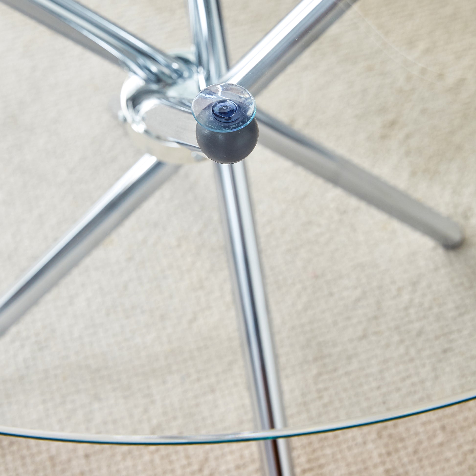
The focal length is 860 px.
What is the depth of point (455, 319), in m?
0.952
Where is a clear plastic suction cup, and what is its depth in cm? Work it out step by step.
Position in the image: (223, 107)
Opposite edges: (192, 108), (255, 107)
Span in the image = √((255 − 192)² + (108 − 107)²) = 63 px
Physical span ≈ 5.1 cm
Depth = focal length × physical span ÷ span in the image = 860 × 5.1 ÷ 63 = 69.6 cm
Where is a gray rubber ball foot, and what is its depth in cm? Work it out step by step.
Position in the image: (227, 142)
Opposite edges: (198, 145), (257, 140)
Span in the image = √((257 − 198)² + (145 − 140)²) = 59 px
Physical span ≈ 4.7 cm
Depth = focal length × physical span ÷ span in the image = 860 × 4.7 ÷ 59 = 68.5 cm
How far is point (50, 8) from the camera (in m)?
0.933
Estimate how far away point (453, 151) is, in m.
1.013
